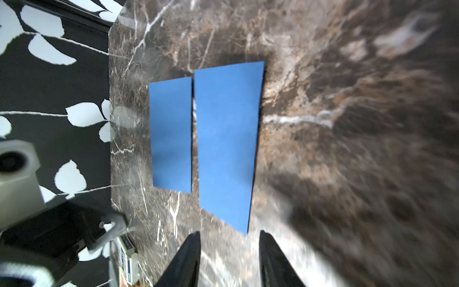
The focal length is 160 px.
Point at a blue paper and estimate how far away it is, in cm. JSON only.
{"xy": [227, 86], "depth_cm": 13.1}
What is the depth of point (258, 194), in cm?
11.9
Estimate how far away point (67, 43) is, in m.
0.47
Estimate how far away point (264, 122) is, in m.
0.11
